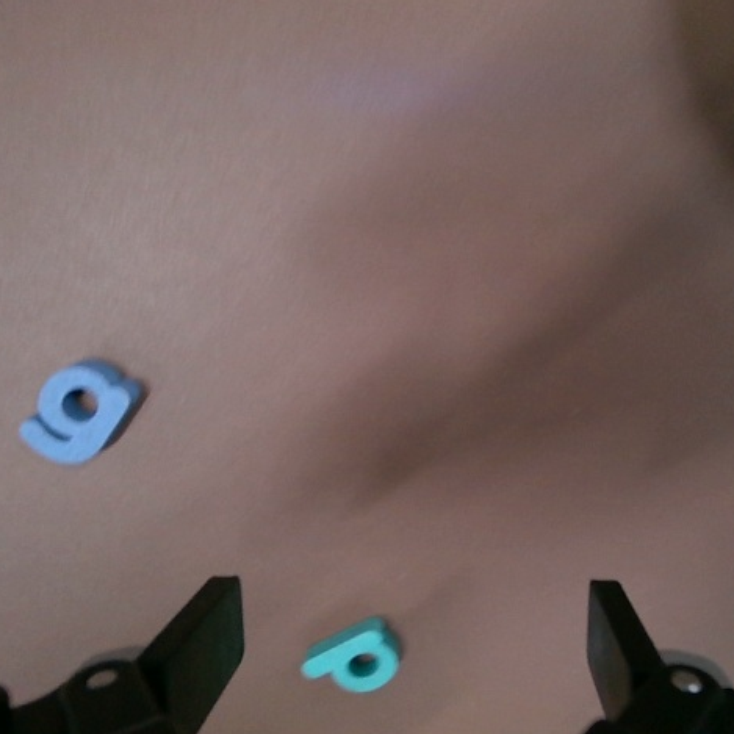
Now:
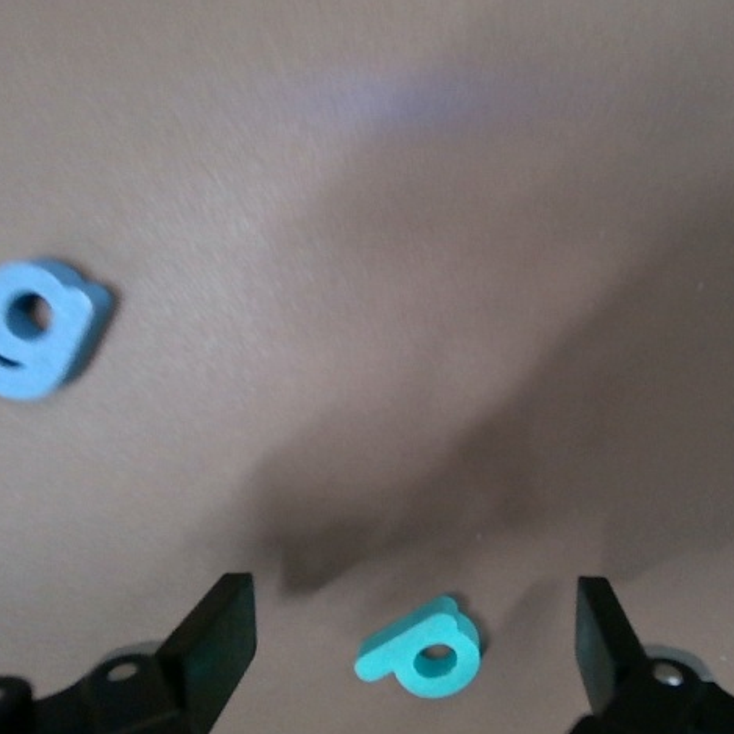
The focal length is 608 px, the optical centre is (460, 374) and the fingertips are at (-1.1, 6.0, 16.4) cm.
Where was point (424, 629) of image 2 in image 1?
[356, 642]
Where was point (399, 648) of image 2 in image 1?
[336, 656]
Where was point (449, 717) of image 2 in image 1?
[373, 708]
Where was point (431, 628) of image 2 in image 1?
[361, 641]
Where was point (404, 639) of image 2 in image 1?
[340, 649]
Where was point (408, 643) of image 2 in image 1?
[343, 652]
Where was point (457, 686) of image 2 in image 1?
[379, 683]
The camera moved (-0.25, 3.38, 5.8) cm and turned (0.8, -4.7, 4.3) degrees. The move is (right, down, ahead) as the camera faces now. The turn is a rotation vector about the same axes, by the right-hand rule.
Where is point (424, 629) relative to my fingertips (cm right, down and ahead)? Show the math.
Same point in image 1: (356, 642)
Lens distortion: small
Without the rotation = (356, 642) rotated by (-0.8, 4.7, -4.3) degrees = (427, 655)
Shift in y = 655 - 629 = 26 px
Pixels from centre = 655 - 374 = 281 px
Depth = (focal length * move down - pixels from centre * move ahead) / shift = (608 * 3.38 - 281 * 5.8) / 26 = (2055.04 - 1629.8) / 26 = 425.24 / 26 = 16.4 cm
Right of the camera = (x - centre x) * depth / focal length = (424 - 460) * 16.4 / 608 = -1.0 cm
Down from the camera = (y - centre y) * depth / focal length = (629 - 374) * 16.4 / 608 = 6.9 cm
Offset = (right, down, depth) - fingertips = (-1.0, 6.9, 16.4) - (-1.1, 6.0, 16.4) = (0.1, 0.9, 0.0) cm
If I closed now, would that point be between the fingertips? maybe
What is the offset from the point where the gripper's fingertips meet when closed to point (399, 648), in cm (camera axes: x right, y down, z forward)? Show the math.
Same point in image 1: (336, 656)
Lens distortion: small
Without the rotation = (336, 656) rotated by (-0.8, 4.7, -4.3) degrees = (408, 670)
Shift in y = 670 - 648 = 22 px
Pixels from centre = 670 - 374 = 296 px
Depth = (focal length * move down - pixels from centre * move ahead) / shift = (608 * 3.38 - 296 * 5.8) / 22 = (2055.04 - 1716.8) / 22 = 338.24 / 22 = 15.4 cm
Right of the camera = (x - centre x) * depth / focal length = (399 - 460) * 15.4 / 608 = -1.5 cm
Down from the camera = (y - centre y) * depth / focal length = (648 - 374) * 15.4 / 608 = 6.9 cm
Offset = (right, down, depth) - fingertips = (-1.5, 6.9, 15.4) - (-1.1, 6.0, 16.4) = (-0.4, 0.9, -1.0) cm
If I closed now, would that point be between the fingertips? yes
